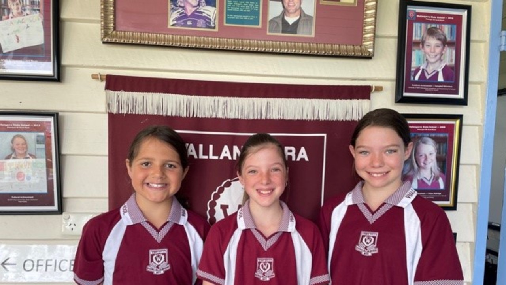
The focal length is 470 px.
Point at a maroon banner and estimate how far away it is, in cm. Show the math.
Location: (229, 135)
Endpoints: (110, 127), (348, 144)
Apparent size = √((348 - 110)² + (144 - 127)²) = 239 px
True size ≈ 78.2 cm
Depth = focal length · true size / apparent size = 470 · 78.2 / 239 = 153.8 cm
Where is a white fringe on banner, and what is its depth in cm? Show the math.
Location: (235, 106)
Endpoints: (108, 102), (369, 110)
Apparent size = √((369 - 108)² + (110 - 102)²) = 261 px
True size ≈ 84.7 cm
Depth = focal length · true size / apparent size = 470 · 84.7 / 261 = 152.5 cm
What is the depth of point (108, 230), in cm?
135.1
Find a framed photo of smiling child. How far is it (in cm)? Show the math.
Location: (435, 157)
Endpoints: (432, 115), (437, 204)
Apparent size = √((437 - 432)² + (204 - 115)²) = 89 px
True size ≈ 30.4 cm
Depth = focal length · true size / apparent size = 470 · 30.4 / 89 = 160.5 cm
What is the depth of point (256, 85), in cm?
152.2
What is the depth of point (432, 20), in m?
1.553
